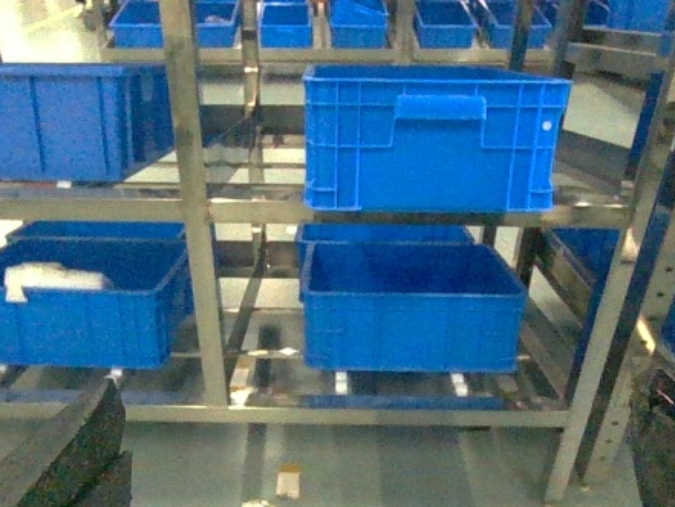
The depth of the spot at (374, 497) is 50 in.
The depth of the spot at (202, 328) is 40 in.
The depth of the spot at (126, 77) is 36 in.
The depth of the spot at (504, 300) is 45 in.
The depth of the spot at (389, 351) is 47 in.
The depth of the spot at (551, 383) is 48 in.
